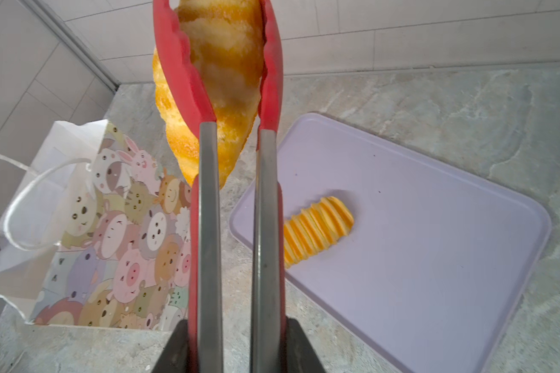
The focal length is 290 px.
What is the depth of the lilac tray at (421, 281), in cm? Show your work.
Actual size ~ 27.0 cm
Opposite edges: (349, 330), (429, 158)
Apparent size = sqrt((429 - 349)**2 + (330 - 158)**2) = 190 px
Depth = focal length * actual size / apparent size = 290 * 27.0 / 190 = 41.2 cm
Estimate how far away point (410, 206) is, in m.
0.43
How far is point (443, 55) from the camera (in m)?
0.51
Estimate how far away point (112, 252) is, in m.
0.34
